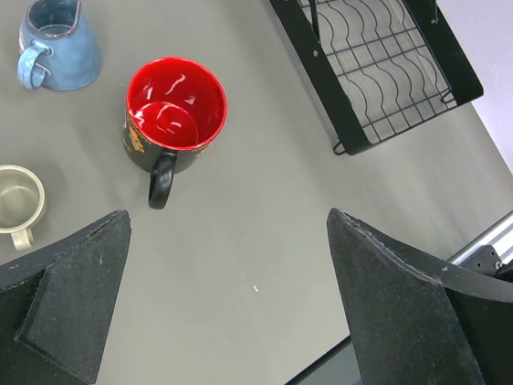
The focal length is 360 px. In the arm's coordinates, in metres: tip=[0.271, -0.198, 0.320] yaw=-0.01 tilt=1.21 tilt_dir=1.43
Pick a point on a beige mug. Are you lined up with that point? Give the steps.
Beige mug: at (6, 199)
Going straight down, the gripper lands at: (150, 264)
Gap right in the picture ≈ -0.163 m
Gap up in the picture ≈ 0.064 m
Picture right, in the arm's axes = (cos(yaw), sin(yaw)) = (cos(-0.01), sin(-0.01)) = (1.000, -0.010)
Picture up, in the arm's axes = (-sin(yaw), cos(yaw)) = (0.010, 1.000)
Move = gap right × picture right + gap up × picture up = -0.163 × (1.000, -0.010) + 0.064 × (0.010, 1.000) = (-0.162, 0.066) m
Goal = tip + move = (0.271, -0.198) + (-0.162, 0.066) = (0.109, -0.132) m
Distance to move = √((-0.162)² + 0.066²) = 0.175 m
Lined up (within 0.02 m)? 0.175 ≥ 0.02, so no
